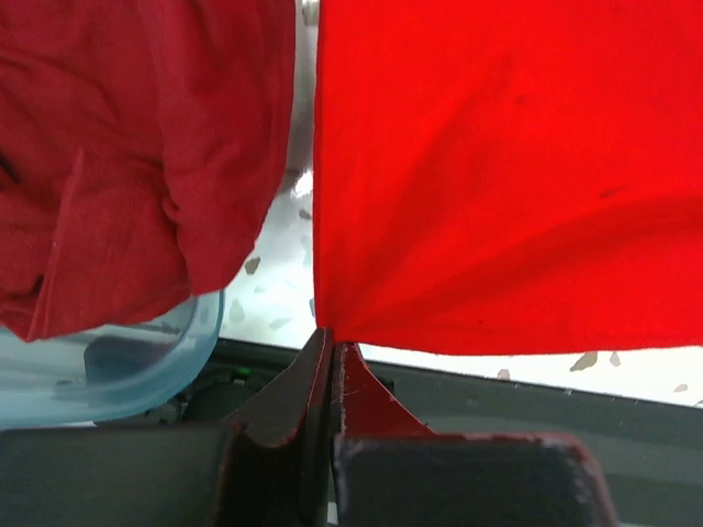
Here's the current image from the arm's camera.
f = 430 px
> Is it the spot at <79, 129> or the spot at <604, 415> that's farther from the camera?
the spot at <604, 415>
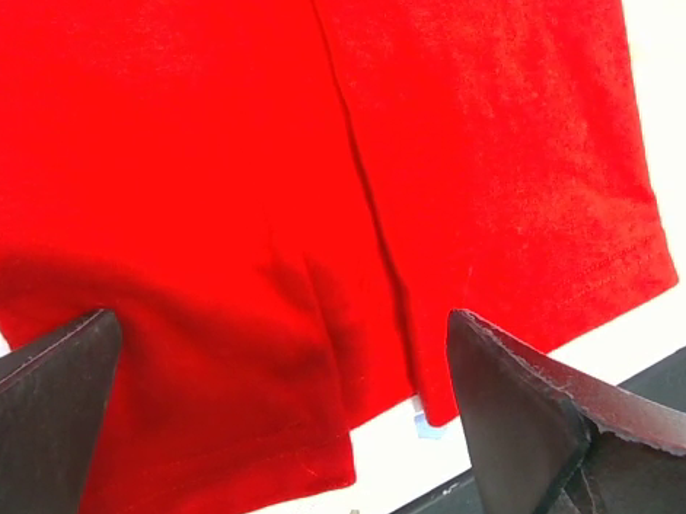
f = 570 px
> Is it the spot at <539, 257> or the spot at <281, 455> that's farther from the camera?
the spot at <539, 257>
